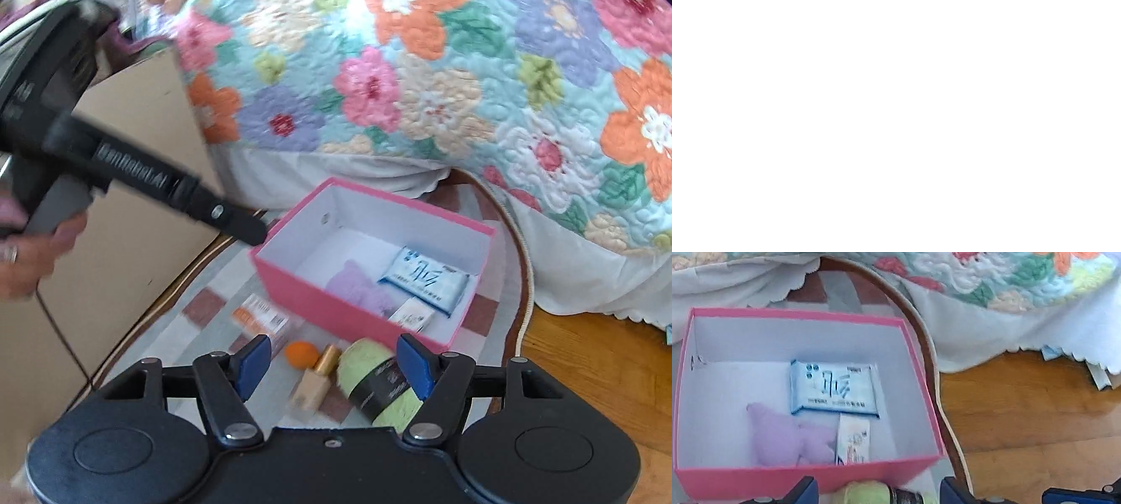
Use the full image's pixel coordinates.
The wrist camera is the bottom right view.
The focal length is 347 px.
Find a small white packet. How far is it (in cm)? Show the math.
Pixel: (853, 443)
Edge pixels: (837, 439), (869, 440)
Apparent size = √((869 − 837)² + (440 − 439)²) = 32 px
Real size ≈ 4.3 cm
Depth = focal length × real size ÷ apparent size = 347 × 4.3 ÷ 32 = 46.6 cm
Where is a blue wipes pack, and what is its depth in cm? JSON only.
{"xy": [833, 389], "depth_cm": 48.1}
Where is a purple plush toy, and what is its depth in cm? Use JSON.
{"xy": [783, 439], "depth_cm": 40.9}
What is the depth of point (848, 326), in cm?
45.8
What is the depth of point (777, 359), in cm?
48.6
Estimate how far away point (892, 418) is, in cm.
49.9
